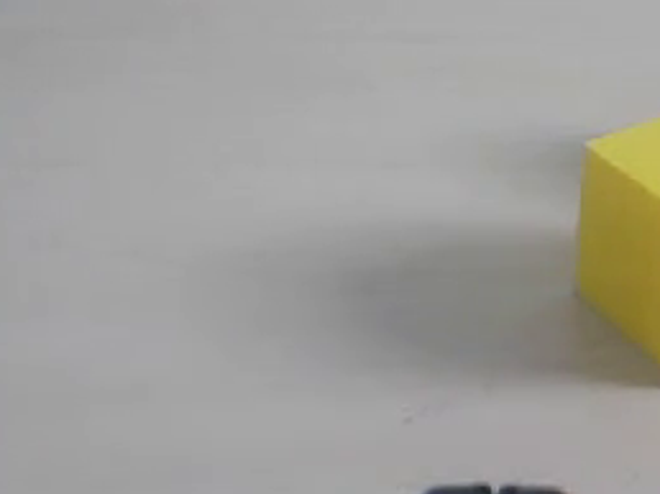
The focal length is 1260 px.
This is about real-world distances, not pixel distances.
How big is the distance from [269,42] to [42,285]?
0.195 meters

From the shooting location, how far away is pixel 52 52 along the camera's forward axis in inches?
23.71

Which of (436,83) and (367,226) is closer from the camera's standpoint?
(367,226)

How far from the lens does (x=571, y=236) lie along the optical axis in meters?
0.449

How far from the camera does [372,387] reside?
39.2cm

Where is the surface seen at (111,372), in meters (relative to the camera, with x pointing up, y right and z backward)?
(-0.040, -0.068, -0.411)

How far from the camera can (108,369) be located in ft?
1.354

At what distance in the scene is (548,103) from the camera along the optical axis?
0.535 m

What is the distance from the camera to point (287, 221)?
474 millimetres

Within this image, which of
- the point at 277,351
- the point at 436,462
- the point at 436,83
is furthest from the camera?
the point at 436,83

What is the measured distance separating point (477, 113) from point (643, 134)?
0.489 feet

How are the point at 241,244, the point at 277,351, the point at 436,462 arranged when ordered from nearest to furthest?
1. the point at 436,462
2. the point at 277,351
3. the point at 241,244

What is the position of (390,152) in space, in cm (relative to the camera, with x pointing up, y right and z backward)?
(3.8, 2.4, -51.1)

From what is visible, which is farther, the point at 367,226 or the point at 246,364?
the point at 367,226

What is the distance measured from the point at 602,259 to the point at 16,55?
31.8 centimetres

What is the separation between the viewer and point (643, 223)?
37.4cm

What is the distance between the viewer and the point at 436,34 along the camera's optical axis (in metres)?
0.596

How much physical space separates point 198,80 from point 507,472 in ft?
0.888

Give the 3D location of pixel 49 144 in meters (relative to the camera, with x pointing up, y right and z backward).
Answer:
(0.042, -0.112, -0.532)

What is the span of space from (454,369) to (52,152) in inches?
8.34

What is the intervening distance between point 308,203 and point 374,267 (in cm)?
5.1

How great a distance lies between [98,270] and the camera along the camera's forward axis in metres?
0.457
